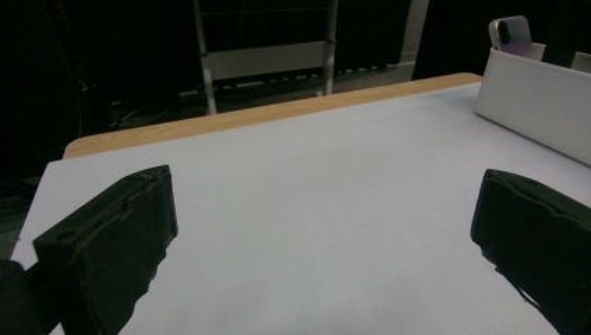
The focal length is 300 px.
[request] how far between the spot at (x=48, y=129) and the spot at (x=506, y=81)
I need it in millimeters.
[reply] 1420 millimeters
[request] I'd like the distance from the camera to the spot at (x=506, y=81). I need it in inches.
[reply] 15.7 inches
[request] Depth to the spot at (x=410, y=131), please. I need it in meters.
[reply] 0.413 meters
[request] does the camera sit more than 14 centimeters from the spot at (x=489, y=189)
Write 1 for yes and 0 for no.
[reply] 0
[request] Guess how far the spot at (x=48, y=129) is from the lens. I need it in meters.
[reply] 1.133 meters
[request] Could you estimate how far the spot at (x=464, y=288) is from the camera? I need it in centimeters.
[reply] 22.0 centimeters
